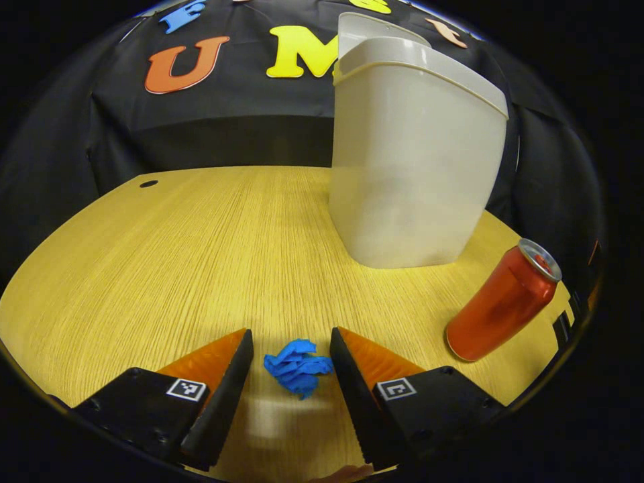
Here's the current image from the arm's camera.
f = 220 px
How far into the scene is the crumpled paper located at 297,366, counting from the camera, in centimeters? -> 11.7 centimetres
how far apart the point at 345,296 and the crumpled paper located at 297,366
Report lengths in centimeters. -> 8.8 centimetres
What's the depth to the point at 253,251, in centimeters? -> 22.9 centimetres
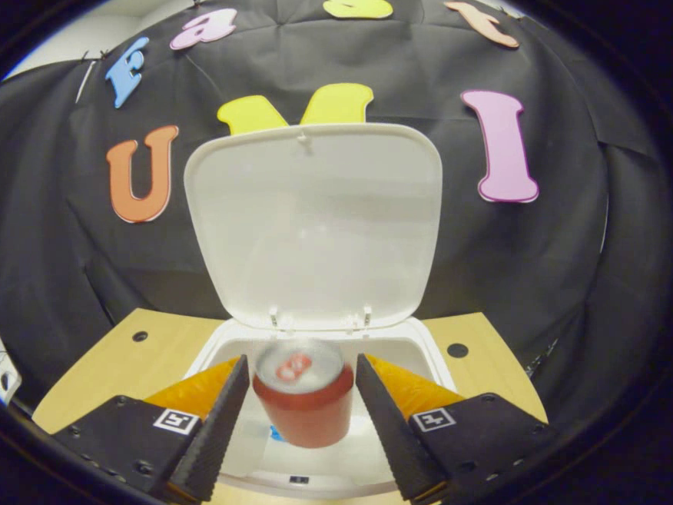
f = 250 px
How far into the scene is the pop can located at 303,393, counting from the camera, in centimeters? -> 10.1 centimetres
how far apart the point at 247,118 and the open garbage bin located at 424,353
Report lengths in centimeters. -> 58.1 centimetres
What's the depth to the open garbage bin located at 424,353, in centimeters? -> 19.5 centimetres
